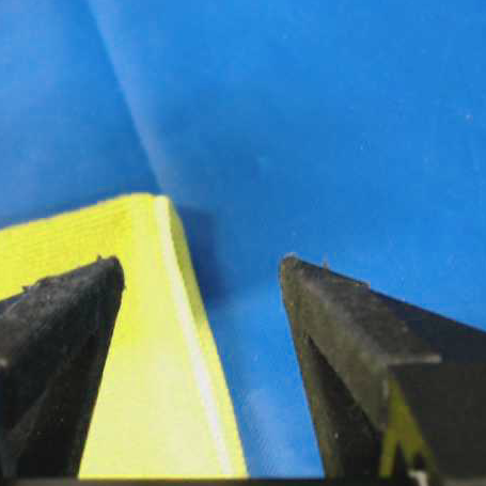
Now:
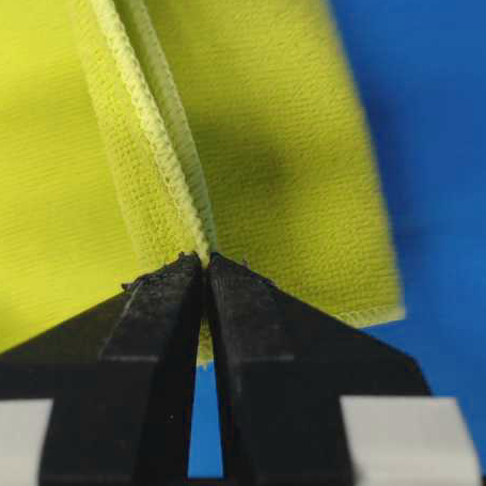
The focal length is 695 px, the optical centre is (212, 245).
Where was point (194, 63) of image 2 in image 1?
out of view
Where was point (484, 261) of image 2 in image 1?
out of view
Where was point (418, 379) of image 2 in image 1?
on the gripper
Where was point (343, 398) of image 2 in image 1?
on the gripper
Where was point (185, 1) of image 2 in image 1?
out of view
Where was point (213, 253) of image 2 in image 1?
moved
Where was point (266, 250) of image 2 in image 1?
out of view
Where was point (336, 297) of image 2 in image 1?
out of view
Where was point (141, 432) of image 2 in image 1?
on the gripper
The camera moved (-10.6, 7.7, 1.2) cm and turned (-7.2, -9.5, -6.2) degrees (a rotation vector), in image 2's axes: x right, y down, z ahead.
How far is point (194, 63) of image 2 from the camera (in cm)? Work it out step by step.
In image 1: out of view, so can't triangulate
Depth by eye ~ 21.1 cm
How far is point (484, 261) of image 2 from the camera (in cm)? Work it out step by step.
In image 1: out of view, so can't triangulate
Depth by eye ~ 23.3 cm
